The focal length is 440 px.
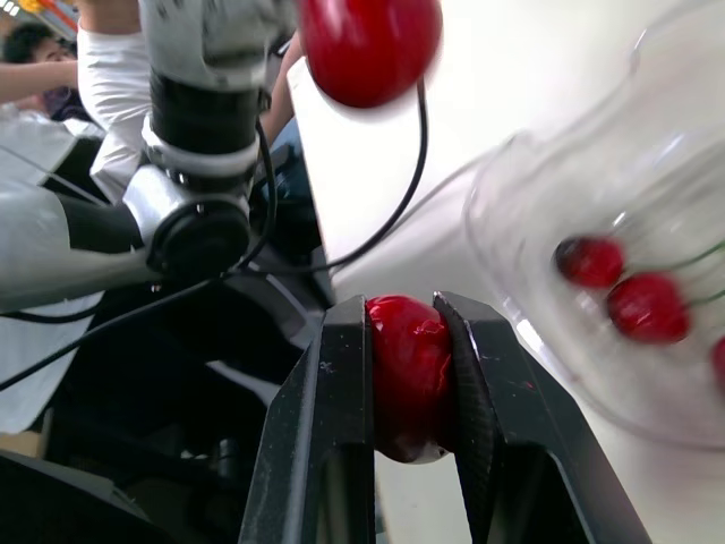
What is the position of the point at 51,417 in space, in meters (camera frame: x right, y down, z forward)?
(-0.274, 0.126, 0.384)

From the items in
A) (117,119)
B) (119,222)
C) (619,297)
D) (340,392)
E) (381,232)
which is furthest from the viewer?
(117,119)

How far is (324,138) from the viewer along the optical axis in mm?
492

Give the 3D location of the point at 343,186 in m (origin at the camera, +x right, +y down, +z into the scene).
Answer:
(-0.020, -0.081, 0.419)

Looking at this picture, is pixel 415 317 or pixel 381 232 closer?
pixel 415 317

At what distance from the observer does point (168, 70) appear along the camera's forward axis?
0.221 meters

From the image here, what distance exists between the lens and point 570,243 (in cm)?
22.8

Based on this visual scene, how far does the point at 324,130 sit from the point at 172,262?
0.284 m

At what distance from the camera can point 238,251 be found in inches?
11.69

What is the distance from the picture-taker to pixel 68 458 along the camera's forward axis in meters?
0.384

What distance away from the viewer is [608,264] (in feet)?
0.678

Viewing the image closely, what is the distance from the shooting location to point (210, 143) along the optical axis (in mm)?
253

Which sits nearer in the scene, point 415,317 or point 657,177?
point 415,317

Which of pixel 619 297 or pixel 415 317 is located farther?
pixel 619 297

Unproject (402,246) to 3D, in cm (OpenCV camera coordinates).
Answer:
(2.7, -2.0, 32.9)

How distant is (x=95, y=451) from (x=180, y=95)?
0.353 metres

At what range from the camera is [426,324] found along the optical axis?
8.1cm

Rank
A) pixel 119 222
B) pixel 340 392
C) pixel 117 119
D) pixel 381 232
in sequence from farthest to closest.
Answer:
1. pixel 117 119
2. pixel 381 232
3. pixel 119 222
4. pixel 340 392

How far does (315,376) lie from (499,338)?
0.030 metres

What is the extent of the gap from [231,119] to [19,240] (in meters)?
0.129

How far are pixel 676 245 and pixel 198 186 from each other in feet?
0.843

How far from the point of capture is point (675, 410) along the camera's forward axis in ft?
0.593

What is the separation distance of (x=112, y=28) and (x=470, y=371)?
3.512ft
